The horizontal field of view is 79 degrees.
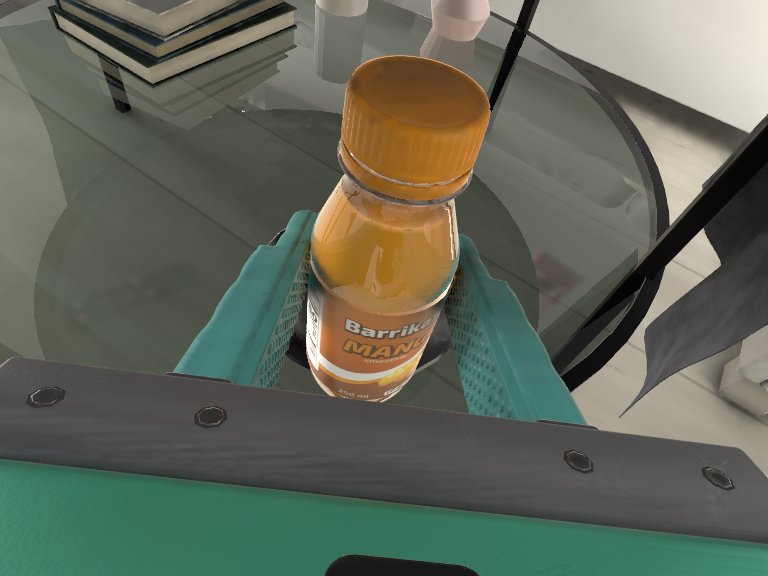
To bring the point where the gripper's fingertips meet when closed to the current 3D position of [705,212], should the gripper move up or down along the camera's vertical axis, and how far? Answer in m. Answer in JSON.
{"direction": "up", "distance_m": 0.037}

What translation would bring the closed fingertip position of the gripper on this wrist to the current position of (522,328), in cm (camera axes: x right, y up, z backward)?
(4.2, -3.0, 7.3)

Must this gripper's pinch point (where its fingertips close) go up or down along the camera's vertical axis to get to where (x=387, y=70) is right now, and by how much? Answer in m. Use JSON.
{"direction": "up", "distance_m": 0.042}

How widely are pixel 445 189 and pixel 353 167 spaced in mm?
27

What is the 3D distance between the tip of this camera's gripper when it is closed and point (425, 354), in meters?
0.099

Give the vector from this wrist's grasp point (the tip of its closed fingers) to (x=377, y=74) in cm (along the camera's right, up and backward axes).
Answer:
(0.0, 4.0, 8.1)

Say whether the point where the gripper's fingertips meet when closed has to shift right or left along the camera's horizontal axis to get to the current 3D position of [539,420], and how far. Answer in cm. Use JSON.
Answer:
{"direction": "right", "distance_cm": 3.4}

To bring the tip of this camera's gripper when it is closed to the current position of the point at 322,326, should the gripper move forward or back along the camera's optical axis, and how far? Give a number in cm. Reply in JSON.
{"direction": "back", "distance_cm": 2.5}

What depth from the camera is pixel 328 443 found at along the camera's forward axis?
69mm

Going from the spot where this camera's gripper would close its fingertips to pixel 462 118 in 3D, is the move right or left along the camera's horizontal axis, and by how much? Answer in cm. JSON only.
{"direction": "right", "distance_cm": 2.2}

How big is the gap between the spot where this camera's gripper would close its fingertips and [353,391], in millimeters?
66

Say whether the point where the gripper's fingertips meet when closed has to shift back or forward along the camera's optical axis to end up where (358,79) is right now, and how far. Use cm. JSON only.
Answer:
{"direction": "back", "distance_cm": 8.5}

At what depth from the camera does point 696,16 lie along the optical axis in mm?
776

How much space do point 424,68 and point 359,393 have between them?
5.43 inches

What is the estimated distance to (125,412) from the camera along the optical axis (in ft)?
0.225

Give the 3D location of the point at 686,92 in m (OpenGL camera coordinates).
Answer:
(0.556, 0.359, -0.849)

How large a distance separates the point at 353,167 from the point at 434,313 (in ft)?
0.223

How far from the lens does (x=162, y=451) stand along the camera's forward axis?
0.208 feet

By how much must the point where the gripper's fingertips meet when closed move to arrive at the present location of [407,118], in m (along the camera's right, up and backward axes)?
(0.007, 0.025, 0.092)

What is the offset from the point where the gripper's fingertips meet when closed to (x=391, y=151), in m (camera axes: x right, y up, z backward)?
(0.003, 0.017, 0.089)
